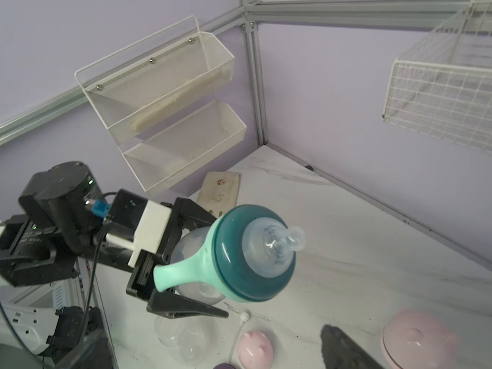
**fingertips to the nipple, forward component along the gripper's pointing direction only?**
6.8cm

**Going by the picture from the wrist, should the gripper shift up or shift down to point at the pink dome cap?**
down

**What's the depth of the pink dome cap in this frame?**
27.5cm

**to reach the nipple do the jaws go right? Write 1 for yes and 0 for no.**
1

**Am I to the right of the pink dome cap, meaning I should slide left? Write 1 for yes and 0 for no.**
0

